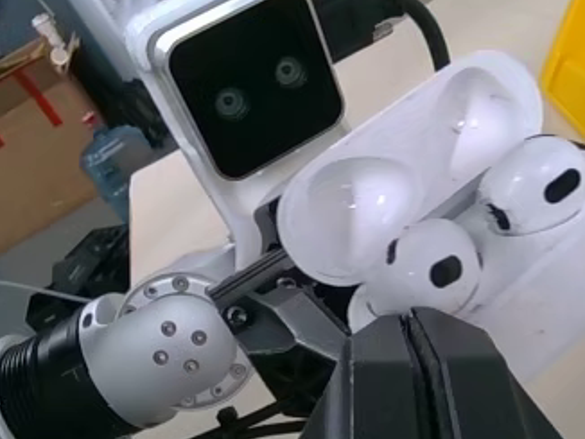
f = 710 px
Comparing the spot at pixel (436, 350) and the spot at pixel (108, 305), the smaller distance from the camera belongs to the spot at pixel (436, 350).
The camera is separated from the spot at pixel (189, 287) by 27.0 centimeters.
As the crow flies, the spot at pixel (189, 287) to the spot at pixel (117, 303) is 3.5 centimeters.
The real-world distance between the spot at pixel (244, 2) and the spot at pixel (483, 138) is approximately 8.9 centimeters.
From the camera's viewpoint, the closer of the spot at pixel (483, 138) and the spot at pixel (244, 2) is the spot at pixel (483, 138).
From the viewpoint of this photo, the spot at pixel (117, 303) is 28.7 centimeters away.
